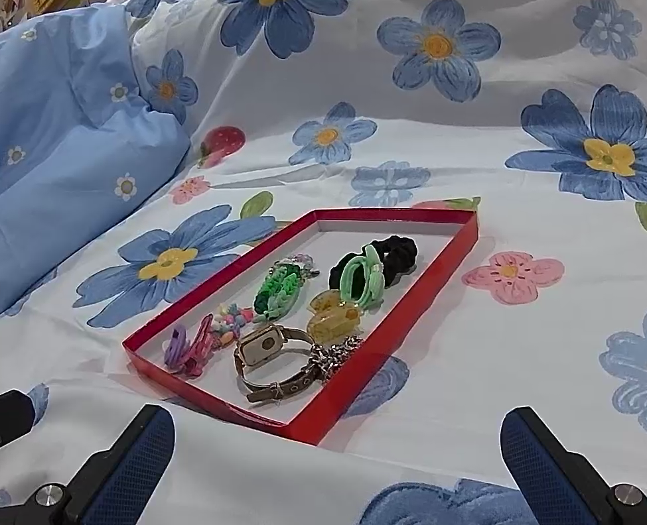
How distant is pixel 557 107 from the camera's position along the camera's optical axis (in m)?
0.489

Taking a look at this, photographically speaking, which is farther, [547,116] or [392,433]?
[547,116]

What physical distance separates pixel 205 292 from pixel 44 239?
0.405 metres

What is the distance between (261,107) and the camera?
0.705 metres

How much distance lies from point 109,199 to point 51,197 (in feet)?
0.371

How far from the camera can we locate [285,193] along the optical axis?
0.602 m

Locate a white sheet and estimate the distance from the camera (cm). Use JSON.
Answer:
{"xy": [460, 156], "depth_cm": 52.6}

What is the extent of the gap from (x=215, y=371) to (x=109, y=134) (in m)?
0.660

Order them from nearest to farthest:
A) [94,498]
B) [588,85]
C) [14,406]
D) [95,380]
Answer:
[94,498], [14,406], [95,380], [588,85]

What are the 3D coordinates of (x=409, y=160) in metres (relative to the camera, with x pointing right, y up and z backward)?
(0.119, 0.145, -0.556)

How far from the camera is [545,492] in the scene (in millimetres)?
75

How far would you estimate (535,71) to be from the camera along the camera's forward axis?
1.613ft

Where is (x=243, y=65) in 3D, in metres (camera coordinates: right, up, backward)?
(-0.148, 0.364, -0.679)

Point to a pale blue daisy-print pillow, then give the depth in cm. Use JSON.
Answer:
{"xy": [12, 181], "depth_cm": 64.3}

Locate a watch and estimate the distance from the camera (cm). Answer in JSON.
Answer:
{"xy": [268, 362], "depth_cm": 29.5}

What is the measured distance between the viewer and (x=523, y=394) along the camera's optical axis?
0.670 feet

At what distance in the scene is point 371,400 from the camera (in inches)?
9.07

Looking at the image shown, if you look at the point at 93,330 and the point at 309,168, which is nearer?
the point at 93,330

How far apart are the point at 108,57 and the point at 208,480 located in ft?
3.164

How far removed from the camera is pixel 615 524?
0.052 meters
